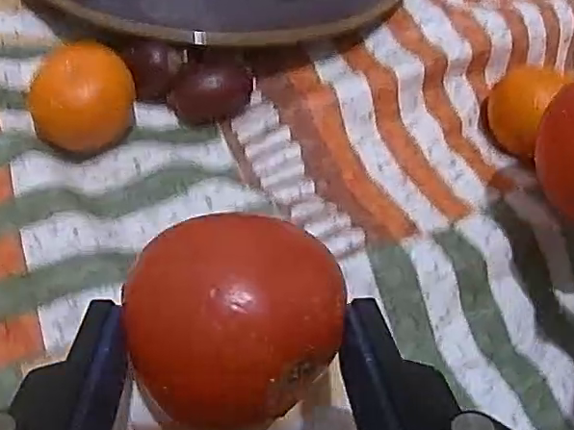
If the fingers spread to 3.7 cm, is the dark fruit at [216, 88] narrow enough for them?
yes

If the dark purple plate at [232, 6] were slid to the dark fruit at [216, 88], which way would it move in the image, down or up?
down

